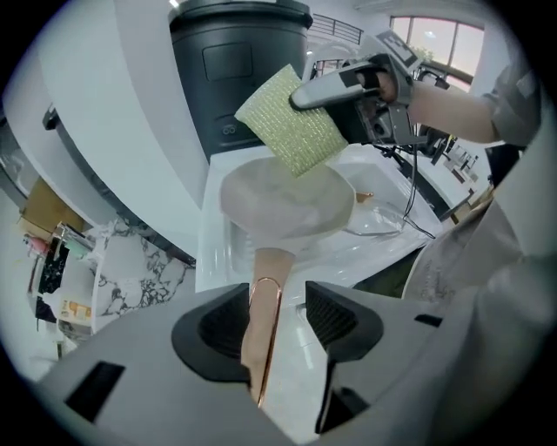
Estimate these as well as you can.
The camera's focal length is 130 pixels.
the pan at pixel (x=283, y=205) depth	36.4 cm
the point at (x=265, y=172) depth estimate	37.6 cm
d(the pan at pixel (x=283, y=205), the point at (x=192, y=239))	39.1 cm
